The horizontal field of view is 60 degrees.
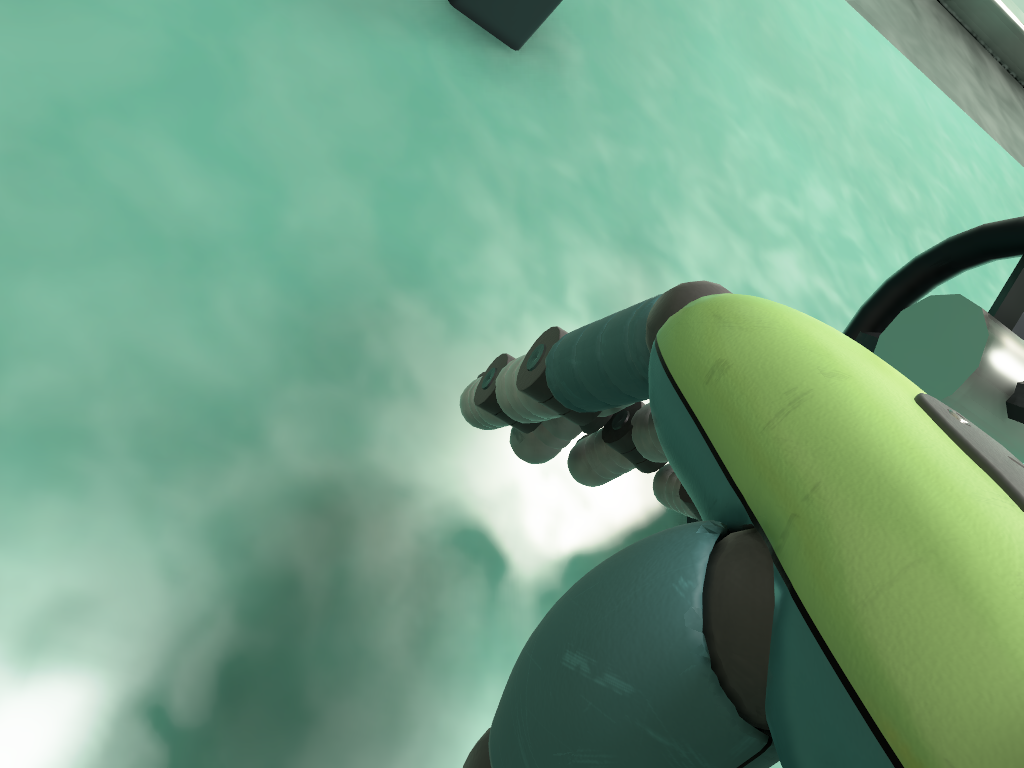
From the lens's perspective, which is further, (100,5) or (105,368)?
(100,5)

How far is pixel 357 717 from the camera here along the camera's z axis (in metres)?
0.249

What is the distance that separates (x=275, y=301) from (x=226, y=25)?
11.7 cm

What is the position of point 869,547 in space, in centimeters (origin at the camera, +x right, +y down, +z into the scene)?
(3.4, 1.6, 8.5)

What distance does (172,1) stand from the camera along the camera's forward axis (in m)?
0.318

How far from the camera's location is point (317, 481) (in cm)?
27.3

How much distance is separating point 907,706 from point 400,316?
26.3cm

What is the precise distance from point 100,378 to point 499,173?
0.665 feet

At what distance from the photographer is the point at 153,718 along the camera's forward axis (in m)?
0.218

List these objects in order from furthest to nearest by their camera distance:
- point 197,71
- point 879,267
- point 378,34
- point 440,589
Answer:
point 879,267 → point 378,34 → point 197,71 → point 440,589

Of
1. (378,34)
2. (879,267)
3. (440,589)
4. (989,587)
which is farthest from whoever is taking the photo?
(879,267)

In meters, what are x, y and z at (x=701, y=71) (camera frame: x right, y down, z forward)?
(0.119, -0.196, 0.554)

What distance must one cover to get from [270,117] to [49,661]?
0.200 m

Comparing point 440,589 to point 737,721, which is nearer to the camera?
point 737,721

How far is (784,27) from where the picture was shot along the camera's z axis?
26.43 inches

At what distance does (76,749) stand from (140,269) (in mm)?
135

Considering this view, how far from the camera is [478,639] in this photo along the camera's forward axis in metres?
0.284

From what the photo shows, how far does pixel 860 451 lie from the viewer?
0.312 ft

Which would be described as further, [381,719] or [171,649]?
[381,719]

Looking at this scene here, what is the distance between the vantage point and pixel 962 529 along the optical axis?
0.274 feet

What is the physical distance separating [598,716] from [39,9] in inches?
11.47

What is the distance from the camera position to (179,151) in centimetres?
29.3

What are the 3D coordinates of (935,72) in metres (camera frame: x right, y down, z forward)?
(0.420, -0.309, 0.875)
